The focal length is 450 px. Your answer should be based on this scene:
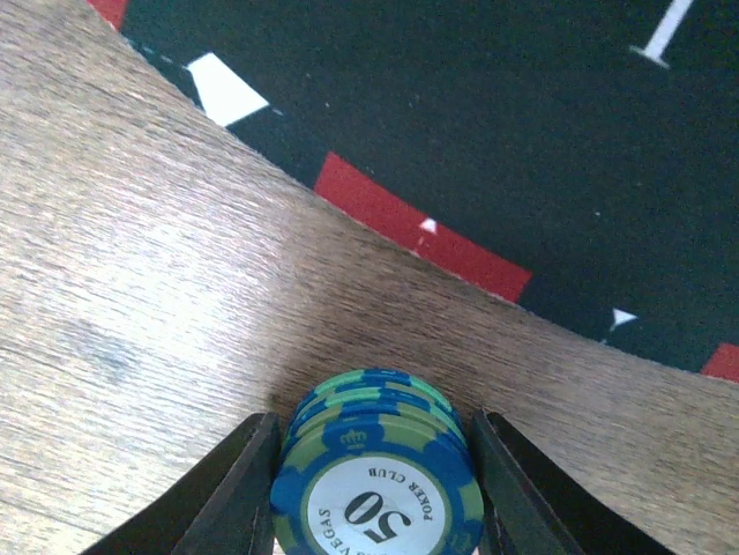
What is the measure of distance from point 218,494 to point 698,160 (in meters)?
0.096

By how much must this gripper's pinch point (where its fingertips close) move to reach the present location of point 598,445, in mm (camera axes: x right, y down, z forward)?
(49, 2, 2)

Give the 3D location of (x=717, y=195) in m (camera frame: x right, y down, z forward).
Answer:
(0.064, -0.015, 0.081)

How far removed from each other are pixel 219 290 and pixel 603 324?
0.251 feet

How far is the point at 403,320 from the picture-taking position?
0.092 meters

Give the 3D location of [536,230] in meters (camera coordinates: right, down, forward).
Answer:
(0.031, -0.009, 0.084)

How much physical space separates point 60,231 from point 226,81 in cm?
4.6

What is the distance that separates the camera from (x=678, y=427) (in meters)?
0.096

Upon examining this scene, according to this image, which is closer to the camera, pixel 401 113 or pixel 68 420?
pixel 401 113

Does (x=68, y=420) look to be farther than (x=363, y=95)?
Yes

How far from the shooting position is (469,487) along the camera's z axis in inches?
3.11

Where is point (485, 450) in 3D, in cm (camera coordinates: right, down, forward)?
(2.1, 3.1, 8.1)

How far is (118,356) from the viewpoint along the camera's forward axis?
0.095m

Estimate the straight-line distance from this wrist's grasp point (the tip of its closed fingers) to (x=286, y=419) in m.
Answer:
0.020

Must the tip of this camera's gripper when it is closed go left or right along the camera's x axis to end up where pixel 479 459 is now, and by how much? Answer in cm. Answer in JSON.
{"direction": "right", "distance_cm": 2.0}

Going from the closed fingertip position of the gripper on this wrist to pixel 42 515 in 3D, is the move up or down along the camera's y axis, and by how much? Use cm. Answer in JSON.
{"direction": "down", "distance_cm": 2.2}

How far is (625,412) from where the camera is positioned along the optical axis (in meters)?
0.095

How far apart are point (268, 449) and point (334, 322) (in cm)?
2.7

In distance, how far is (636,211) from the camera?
0.082m

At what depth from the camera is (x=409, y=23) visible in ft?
0.247

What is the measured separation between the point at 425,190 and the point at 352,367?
0.039m

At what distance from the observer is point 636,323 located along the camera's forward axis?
0.088m

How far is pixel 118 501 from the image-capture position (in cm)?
10.5
